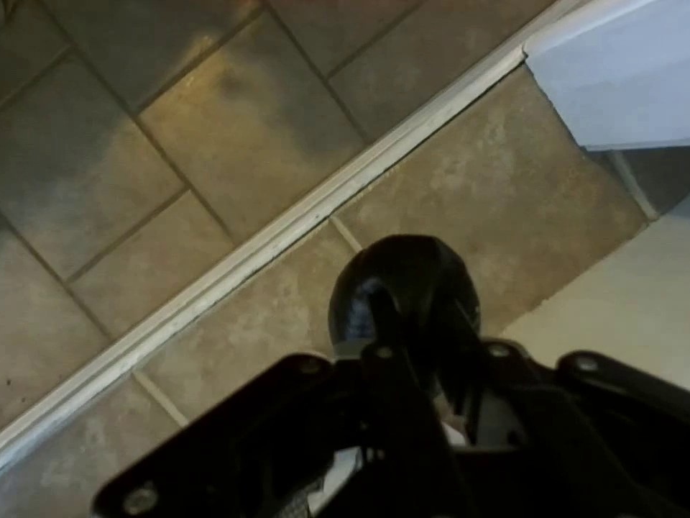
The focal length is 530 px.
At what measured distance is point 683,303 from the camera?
49.9 cm

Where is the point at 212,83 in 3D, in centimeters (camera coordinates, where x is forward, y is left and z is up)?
(92.2, 23.5, 30.9)

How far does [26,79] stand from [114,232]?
300 mm

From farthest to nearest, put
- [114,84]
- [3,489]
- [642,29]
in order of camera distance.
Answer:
[114,84] → [3,489] → [642,29]

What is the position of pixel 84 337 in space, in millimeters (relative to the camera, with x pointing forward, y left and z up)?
(985, 498, -151)

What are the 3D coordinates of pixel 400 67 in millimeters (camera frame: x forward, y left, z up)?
(939, -97, 338)

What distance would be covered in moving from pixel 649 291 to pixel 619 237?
0.125 m

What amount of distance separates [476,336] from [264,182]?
849 mm

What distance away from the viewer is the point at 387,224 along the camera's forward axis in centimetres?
61.8

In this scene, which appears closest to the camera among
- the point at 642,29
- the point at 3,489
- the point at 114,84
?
the point at 642,29

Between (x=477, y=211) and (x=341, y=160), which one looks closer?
(x=477, y=211)

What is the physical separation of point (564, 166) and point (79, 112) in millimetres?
794

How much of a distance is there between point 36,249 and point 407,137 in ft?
2.418

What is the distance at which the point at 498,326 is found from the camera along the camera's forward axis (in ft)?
2.141

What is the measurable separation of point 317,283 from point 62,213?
0.596 m

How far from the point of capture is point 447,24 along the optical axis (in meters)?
0.931

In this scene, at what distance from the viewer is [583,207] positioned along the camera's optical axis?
64.5cm

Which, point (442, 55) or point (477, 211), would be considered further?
point (442, 55)

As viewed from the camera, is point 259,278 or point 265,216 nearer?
point 259,278

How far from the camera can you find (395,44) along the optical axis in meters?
0.931

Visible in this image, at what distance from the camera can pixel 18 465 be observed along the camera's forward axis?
598mm

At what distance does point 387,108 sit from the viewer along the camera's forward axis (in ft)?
3.118

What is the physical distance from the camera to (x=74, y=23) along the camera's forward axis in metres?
0.885
